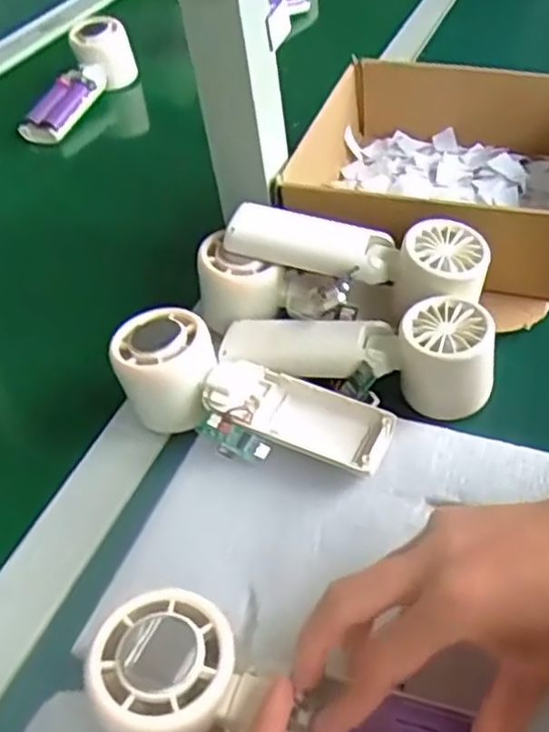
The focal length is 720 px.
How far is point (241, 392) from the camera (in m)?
0.387
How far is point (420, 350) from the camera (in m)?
0.414
